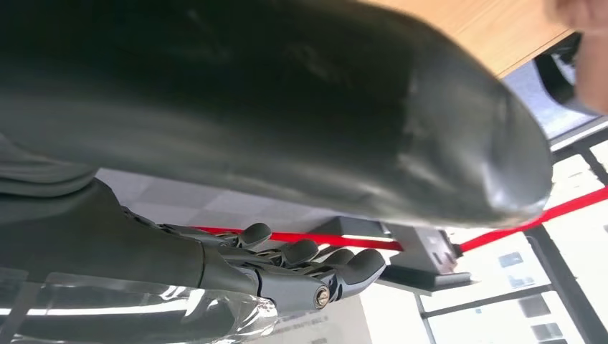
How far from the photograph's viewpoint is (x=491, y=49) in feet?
1.559
